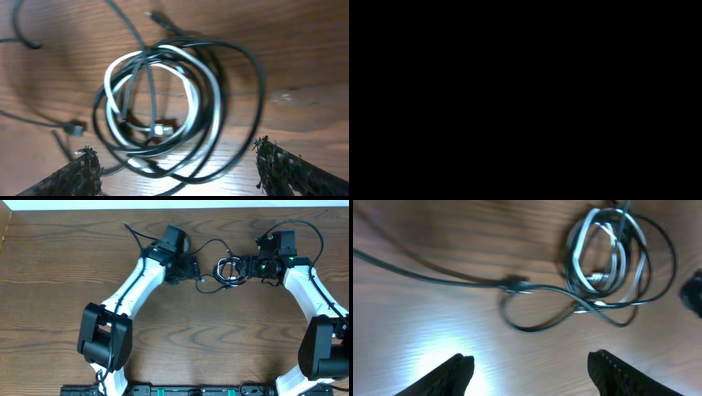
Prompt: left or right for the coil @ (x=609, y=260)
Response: right

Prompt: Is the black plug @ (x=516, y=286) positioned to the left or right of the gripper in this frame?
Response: left

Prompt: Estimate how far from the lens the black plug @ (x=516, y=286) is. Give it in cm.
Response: 19.8

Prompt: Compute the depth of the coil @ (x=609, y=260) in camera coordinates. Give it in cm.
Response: 25.9

